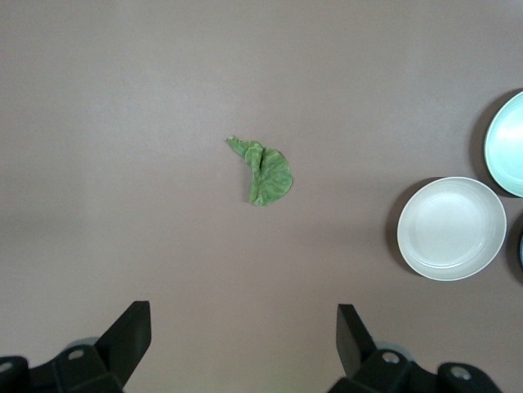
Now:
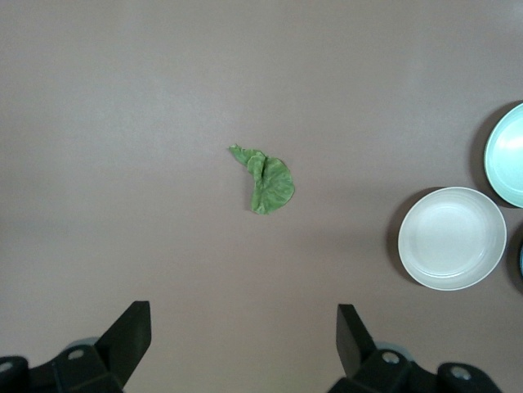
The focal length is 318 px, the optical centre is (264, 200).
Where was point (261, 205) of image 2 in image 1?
[260, 197]
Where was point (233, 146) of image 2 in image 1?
[230, 137]
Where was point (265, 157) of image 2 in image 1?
[263, 148]
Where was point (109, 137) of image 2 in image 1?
[106, 129]
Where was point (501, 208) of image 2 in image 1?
[501, 198]
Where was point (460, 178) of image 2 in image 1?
[460, 168]
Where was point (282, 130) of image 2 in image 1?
[280, 121]
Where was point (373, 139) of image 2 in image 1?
[371, 129]
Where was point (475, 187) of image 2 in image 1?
[475, 176]
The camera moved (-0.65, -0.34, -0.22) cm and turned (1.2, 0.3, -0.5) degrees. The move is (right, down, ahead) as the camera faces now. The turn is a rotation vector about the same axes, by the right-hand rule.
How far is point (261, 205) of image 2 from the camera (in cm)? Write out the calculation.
Same point in image 1: (260, 197)
Lens distortion: small
Without the rotation = (260, 197) rotated by (-1.2, -0.3, 0.5) degrees = (258, 204)
Parallax in x = 258 - 261 = -3 px, too small to triangulate
Depth by eye ≈ 60.1 cm
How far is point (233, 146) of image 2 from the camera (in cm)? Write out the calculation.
Same point in image 1: (230, 137)
Lens distortion: small
Without the rotation = (230, 137) rotated by (-1.2, -0.3, 0.5) degrees = (229, 144)
Parallax in x = 229 - 233 = -4 px, too small to triangulate
Depth by eye ≈ 59.2 cm
